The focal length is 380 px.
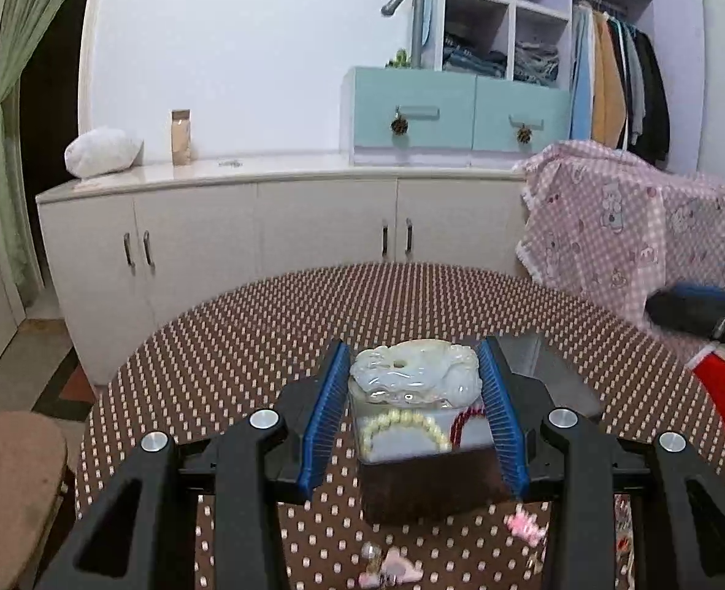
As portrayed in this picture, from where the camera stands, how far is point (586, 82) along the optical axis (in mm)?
934

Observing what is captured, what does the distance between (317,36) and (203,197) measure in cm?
75.2

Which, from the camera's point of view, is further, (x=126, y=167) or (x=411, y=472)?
(x=126, y=167)

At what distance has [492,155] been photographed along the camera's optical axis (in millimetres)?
1078

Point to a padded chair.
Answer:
(1, 494)

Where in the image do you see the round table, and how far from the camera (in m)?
[228, 353], 0.347 m

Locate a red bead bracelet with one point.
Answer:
[464,417]

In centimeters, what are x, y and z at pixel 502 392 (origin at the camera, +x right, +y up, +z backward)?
(3.4, -2.5, -8.8)

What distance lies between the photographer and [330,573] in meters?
0.164

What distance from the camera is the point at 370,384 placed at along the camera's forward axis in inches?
4.53

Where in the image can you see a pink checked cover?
[645,224]

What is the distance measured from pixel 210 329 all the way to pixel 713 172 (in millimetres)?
1608

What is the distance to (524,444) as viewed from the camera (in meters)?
0.072

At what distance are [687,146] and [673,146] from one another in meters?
0.063

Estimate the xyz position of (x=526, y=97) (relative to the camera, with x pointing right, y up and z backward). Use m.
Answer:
(0.508, 0.618, -0.997)

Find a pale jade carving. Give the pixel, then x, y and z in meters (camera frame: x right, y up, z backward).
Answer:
(412, 374), at (0.015, -0.024, -0.112)

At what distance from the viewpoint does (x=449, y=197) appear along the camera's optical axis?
1.018m

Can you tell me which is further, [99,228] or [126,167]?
[126,167]

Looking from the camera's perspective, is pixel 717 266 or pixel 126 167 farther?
pixel 126 167

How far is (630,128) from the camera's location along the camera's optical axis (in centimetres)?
100.1

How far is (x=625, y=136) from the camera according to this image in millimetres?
993

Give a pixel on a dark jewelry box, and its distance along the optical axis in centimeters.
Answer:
(430, 482), 17.5 centimeters

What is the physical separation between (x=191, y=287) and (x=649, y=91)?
5.544 feet
